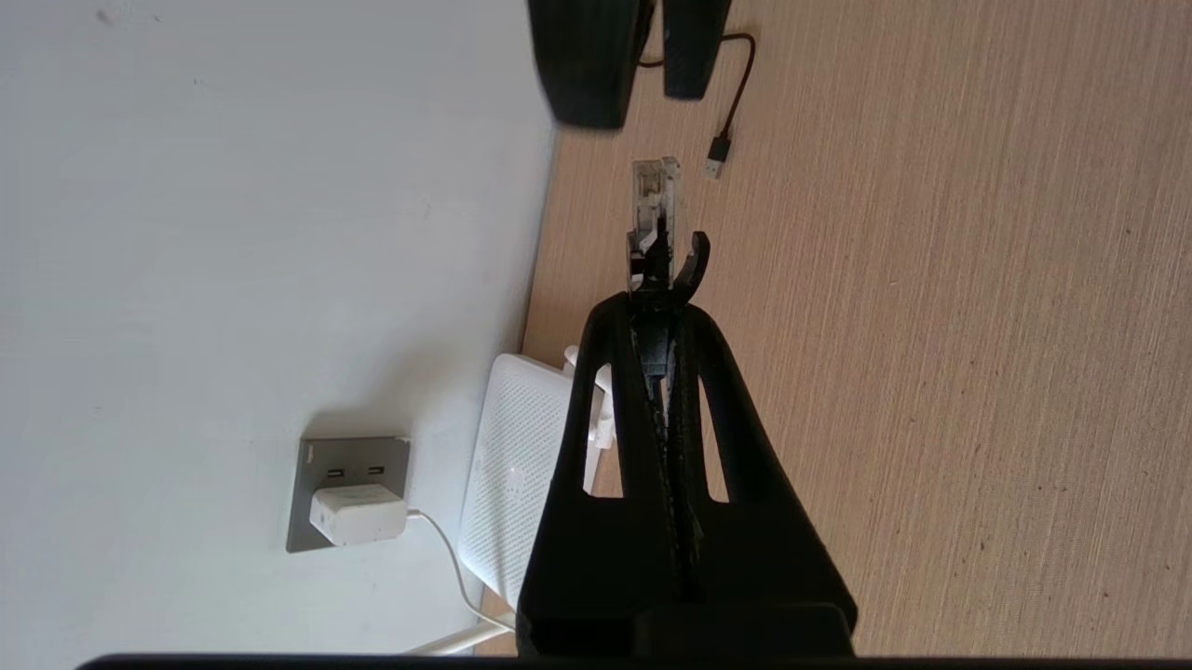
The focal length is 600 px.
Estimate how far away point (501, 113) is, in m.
0.521
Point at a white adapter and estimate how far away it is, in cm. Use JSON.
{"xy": [358, 513], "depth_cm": 44.3}
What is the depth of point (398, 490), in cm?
49.8
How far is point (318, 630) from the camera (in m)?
0.479
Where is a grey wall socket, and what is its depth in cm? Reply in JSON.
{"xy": [322, 456], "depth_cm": 45.5}
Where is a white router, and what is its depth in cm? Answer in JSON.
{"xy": [511, 466], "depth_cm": 50.5}
